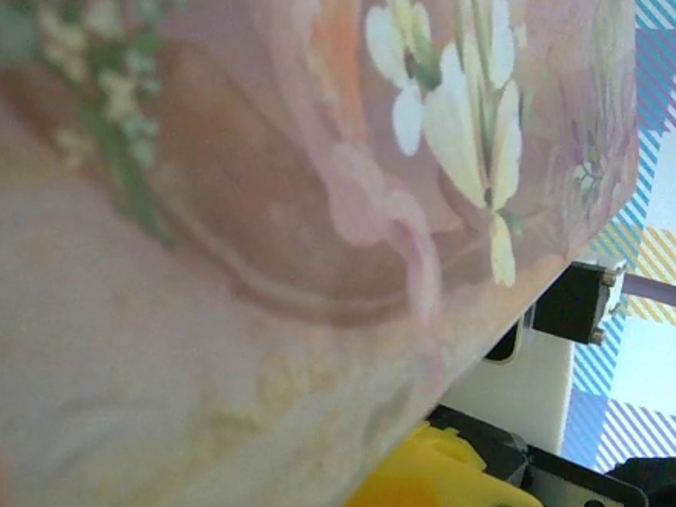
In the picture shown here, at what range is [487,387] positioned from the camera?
0.198 m

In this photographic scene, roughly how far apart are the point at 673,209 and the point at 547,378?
45.7 cm

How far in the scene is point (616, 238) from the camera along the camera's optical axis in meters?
0.599

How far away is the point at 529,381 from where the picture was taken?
0.642 ft

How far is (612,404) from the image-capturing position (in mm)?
637

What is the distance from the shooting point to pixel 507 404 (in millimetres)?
197

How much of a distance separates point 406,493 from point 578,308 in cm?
13.6

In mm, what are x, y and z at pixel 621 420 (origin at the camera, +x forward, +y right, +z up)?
(637, 278, -163)

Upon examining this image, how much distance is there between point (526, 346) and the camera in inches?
7.69

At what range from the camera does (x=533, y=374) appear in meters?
0.195

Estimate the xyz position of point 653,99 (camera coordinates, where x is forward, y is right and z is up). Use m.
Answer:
(0.561, 0.282, 0.139)

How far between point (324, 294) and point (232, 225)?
0.041ft

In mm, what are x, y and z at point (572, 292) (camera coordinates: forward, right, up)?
(190, 70, -11)

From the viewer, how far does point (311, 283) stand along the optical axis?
0.055 metres

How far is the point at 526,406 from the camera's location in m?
0.195

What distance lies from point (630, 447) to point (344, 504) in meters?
0.663
